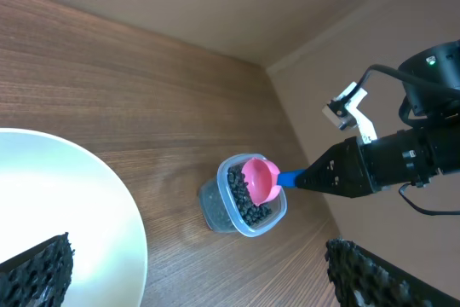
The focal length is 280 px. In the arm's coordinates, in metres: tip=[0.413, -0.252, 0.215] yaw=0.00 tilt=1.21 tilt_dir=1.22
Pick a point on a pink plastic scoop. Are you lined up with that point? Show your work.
Pink plastic scoop: at (266, 180)
Going straight down, the gripper lands at: (22, 306)
Gap right in the image: about 0.265 m
Gap up in the image: about 0.197 m
Image right, in the arm's axes = (cos(yaw), sin(yaw)) = (cos(0.00), sin(0.00)) = (1.000, 0.000)
Image up, in the arm's axes = (-sin(yaw), cos(yaw)) = (0.000, 1.000)
Move = gap right * image right + gap up * image up = 0.265 * (1.000, 0.000) + 0.197 * (0.000, 1.000) = (0.265, 0.197) m
Goal = tip + move = (0.413, -0.252) + (0.265, 0.197) = (0.678, -0.055) m
Length of the move = sqrt(0.265^2 + 0.197^2) = 0.330 m
Lined up (within 0.02 m)? 0.330 >= 0.02, so no
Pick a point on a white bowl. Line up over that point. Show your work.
White bowl: at (25, 188)
Going straight down, the gripper lands at: (22, 306)
Gap right in the image: about -0.038 m
Gap up in the image: about 0.081 m
Image right, in the arm's axes = (cos(yaw), sin(yaw)) = (cos(0.00), sin(0.00)) = (1.000, 0.000)
Image up, in the arm's axes = (-sin(yaw), cos(yaw)) = (0.000, 1.000)
Move = gap right * image right + gap up * image up = -0.038 * (1.000, 0.000) + 0.081 * (0.000, 1.000) = (-0.038, 0.081) m
Goal = tip + move = (0.413, -0.252) + (-0.038, 0.081) = (0.375, -0.171) m
Length of the move = sqrt((-0.038)^2 + 0.081^2) = 0.089 m
Lined up before moving (within 0.02 m)? 0.089 >= 0.02, so no
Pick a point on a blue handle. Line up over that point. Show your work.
Blue handle: at (286, 177)
Going straight down, the gripper lands at: (22, 306)
Gap right in the image: about 0.265 m
Gap up in the image: about 0.186 m
Image right, in the arm's axes = (cos(yaw), sin(yaw)) = (cos(0.00), sin(0.00)) = (1.000, 0.000)
Image up, in the arm's axes = (-sin(yaw), cos(yaw)) = (0.000, 1.000)
Move = gap right * image right + gap up * image up = 0.265 * (1.000, 0.000) + 0.186 * (0.000, 1.000) = (0.265, 0.186) m
Goal = tip + move = (0.413, -0.252) + (0.265, 0.186) = (0.678, -0.066) m
Length of the move = sqrt(0.265^2 + 0.186^2) = 0.324 m
Lined up before moving (within 0.02 m)? 0.324 >= 0.02, so no
